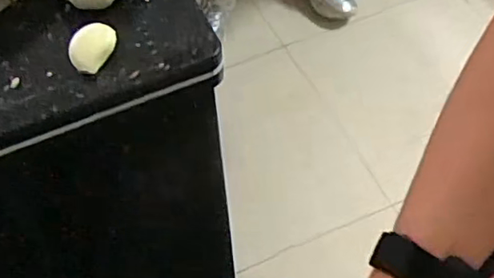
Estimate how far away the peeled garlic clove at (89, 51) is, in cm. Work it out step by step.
Edges: (93, 22), (93, 74)
Actual size ≈ 3.4 cm
Apparent size = 74 - 22 = 52 px
Focal length ≈ 570 px
Depth = focal length · actual size / apparent size = 570 · 3.4 / 52 = 37.3 cm
